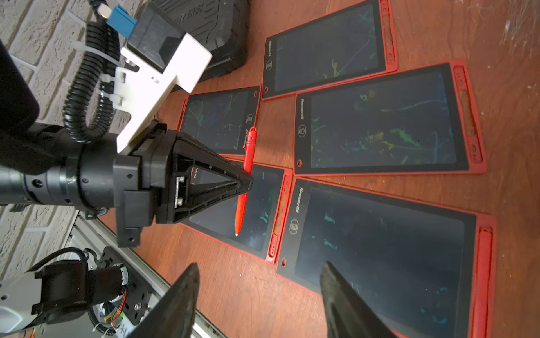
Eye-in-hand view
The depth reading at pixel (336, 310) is 0.078m.
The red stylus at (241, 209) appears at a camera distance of 0.226m.
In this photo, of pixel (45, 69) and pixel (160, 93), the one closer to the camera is pixel (160, 93).
